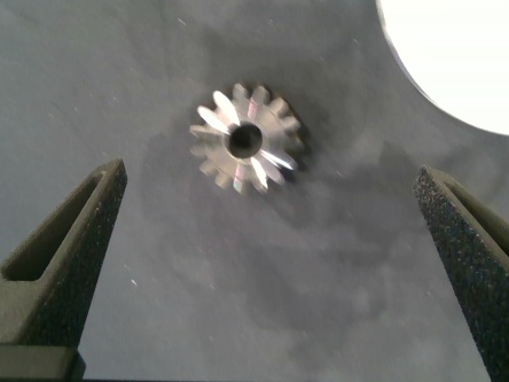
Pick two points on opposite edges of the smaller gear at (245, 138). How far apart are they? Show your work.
True size ≈ 4.0 cm
Edges: (197, 138), (298, 138)
Apparent size = 298 - 197 = 101 px
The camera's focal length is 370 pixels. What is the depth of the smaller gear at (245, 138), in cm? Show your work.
Distance = focal length * true size / apparent size = 370 * 4.0 / 101 = 14.7 cm
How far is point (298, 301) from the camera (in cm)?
20.1
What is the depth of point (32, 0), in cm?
15.6
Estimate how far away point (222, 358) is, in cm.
21.7
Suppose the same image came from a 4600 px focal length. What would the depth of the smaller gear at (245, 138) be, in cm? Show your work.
Distance = focal length * true size / apparent size = 4600 * 4.0 / 101 = 182.2 cm
